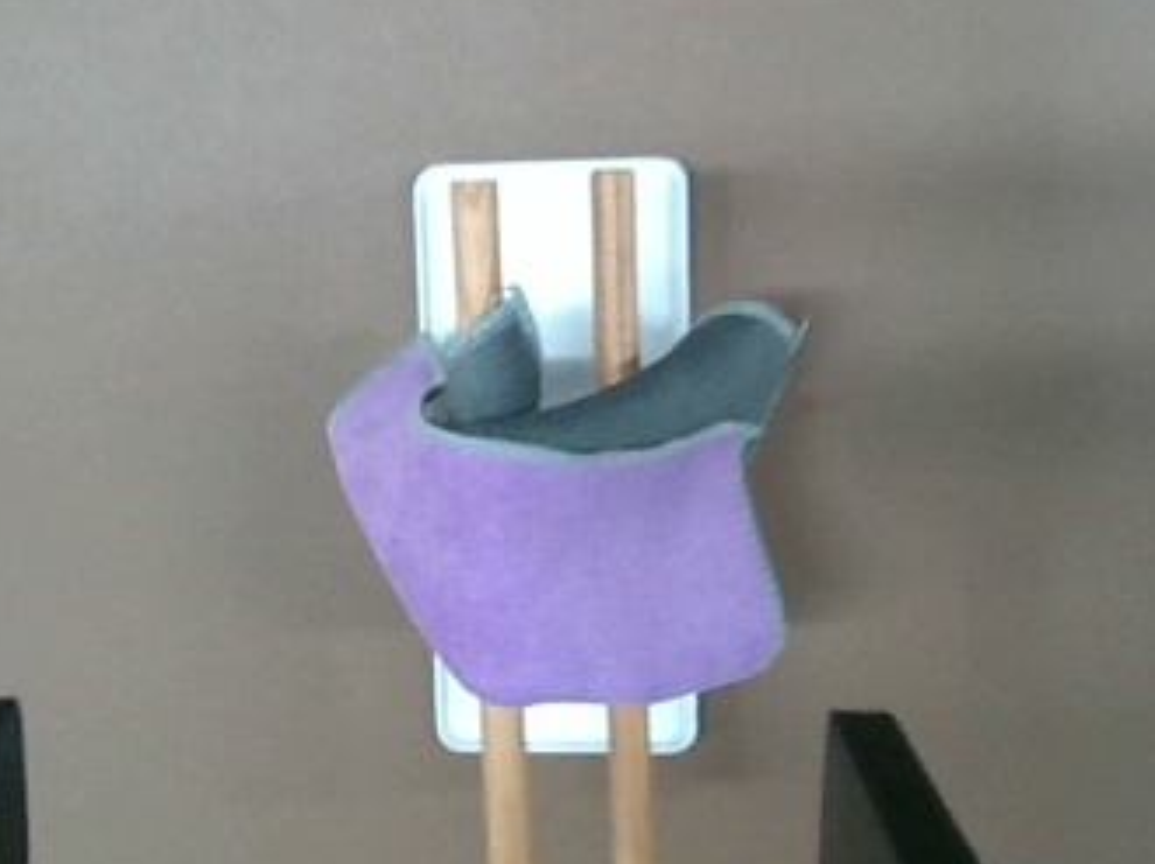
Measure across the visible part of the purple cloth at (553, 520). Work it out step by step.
Physical size ≈ 13.1 cm
Edges: (361, 526), (752, 515)
Size in pixels = √((752 - 361)² + (526 - 515)²) = 391 px
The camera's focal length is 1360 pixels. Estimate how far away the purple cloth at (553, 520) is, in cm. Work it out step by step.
Depth = focal length · physical size / size in pixels = 1360 · 13.1 / 391 = 45.6 cm
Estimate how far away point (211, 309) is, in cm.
55.4
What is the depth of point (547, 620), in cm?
41.7
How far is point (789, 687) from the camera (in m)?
0.549
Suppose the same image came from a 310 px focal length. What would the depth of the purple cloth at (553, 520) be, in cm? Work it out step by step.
Depth = focal length · physical size / size in pixels = 310 · 13.1 / 391 = 10.4 cm
